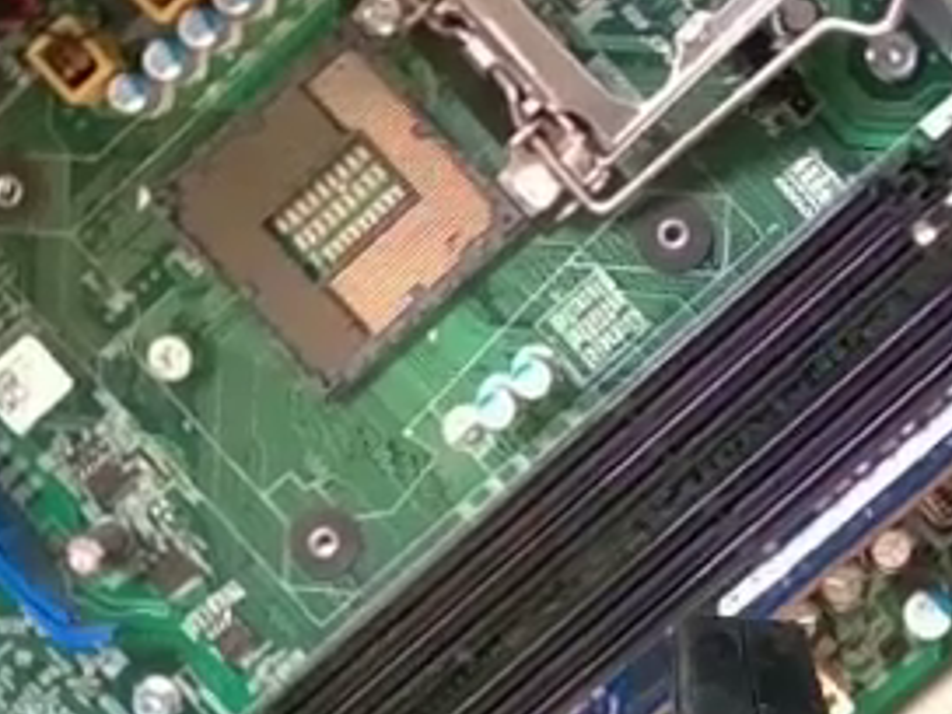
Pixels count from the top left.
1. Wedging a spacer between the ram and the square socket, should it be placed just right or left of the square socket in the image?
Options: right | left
right
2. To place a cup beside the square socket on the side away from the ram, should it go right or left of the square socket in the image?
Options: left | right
left
